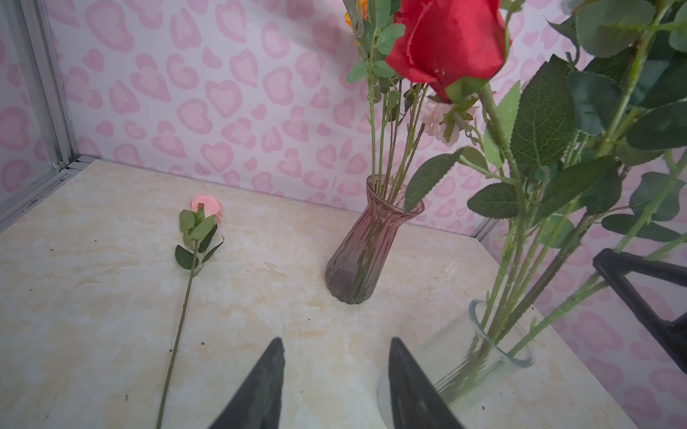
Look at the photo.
Q1. Could a small leftward step, from the camera's view, help line the gripper up with the pink rose near [211, 204]?
[1] no [2] yes
A1. [2] yes

Q2. When swapping the purple vase and the pink rose near [211, 204], which object travels toward the left of the frame: the pink rose near [211, 204] or the purple vase?
[1] the pink rose [2] the purple vase
A2. [2] the purple vase

